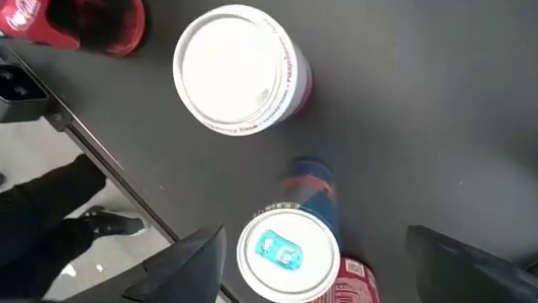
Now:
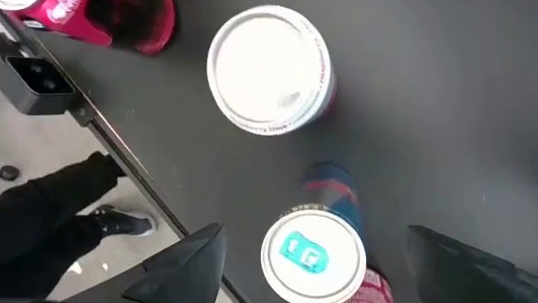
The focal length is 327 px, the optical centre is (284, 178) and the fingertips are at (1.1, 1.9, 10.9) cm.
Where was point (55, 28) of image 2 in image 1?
[16, 35]
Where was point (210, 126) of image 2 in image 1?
[185, 127]
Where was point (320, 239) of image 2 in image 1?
[295, 237]
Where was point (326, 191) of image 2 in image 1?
[301, 188]
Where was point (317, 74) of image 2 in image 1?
[283, 73]
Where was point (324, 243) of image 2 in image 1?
[298, 241]
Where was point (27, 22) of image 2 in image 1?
out of view
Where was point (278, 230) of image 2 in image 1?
[253, 229]
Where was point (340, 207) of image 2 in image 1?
[314, 204]
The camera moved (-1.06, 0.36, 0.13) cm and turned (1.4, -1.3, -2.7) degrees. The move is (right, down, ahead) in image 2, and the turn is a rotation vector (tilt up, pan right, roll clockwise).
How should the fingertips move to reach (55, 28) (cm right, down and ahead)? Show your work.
Same point in image 1: (16, 35)
Lens distortion: small
Corrected for the turn = (16, 35) rotated by (-1.4, 1.3, 2.7) degrees = (38, 35)
Parallax in x = 38 - 55 = -17 px
Pixels from centre = 38 - 284 = -246 px
Depth = (focal length · move right - pixels from centre · move ahead) / parallax = (327 · (-1.06) - (-246) · 0.13) / (-17) = (-346.62 - (-31.98)) / (-17) = -314.64 / (-17) = 18.5 cm
Right of the camera ≈ -13.2 cm
Down from the camera ≈ -8.6 cm
Offset = (right, down, depth) - fingertips = (-13.2, -8.6, 18.5) - (1.1, 1.9, 10.9) = (-14.3, -10.5, 7.6) cm
Between the fingers? no
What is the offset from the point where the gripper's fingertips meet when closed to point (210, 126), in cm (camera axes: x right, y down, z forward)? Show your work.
Same point in image 1: (185, 127)
Lens distortion: small, but there's too little parallax to triangulate reliably
Estimated depth ≈ 30.3 cm
Right of the camera = (x - centre x) · depth / focal length = (210 - 284) · 30.3 / 327 = -6.9 cm
Down from the camera = (y - centre y) · depth / focal length = (126 - 178) · 30.3 / 327 = -4.8 cm
Offset = (right, down, depth) - fingertips = (-6.9, -4.8, 30.3) - (1.1, 1.9, 10.9) = (-8.0, -6.7, 19.4) cm
Between the fingers? no
